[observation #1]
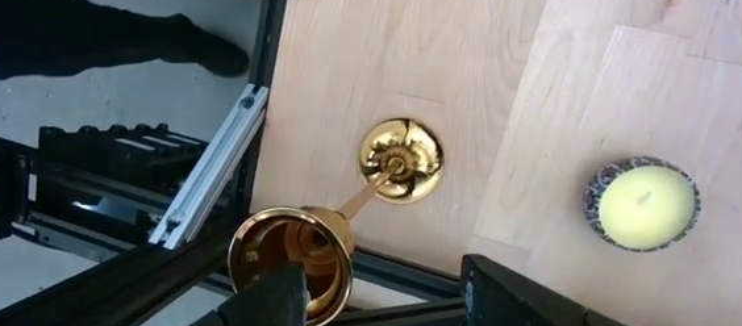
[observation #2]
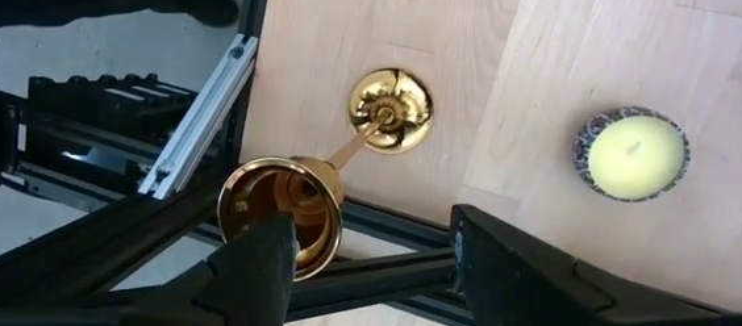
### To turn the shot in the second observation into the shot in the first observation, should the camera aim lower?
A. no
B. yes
A.

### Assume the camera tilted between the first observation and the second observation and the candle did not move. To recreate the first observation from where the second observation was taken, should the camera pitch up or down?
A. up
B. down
A.

